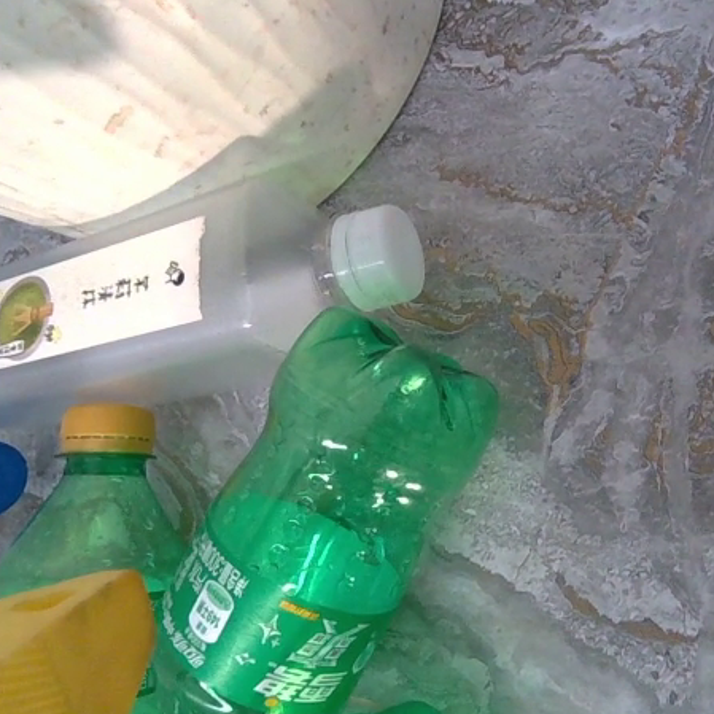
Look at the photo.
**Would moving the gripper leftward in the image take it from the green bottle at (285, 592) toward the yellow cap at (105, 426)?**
yes

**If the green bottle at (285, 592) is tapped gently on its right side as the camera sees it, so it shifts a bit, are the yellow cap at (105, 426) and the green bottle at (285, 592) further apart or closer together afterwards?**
closer together

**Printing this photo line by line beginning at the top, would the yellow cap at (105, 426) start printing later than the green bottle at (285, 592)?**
no

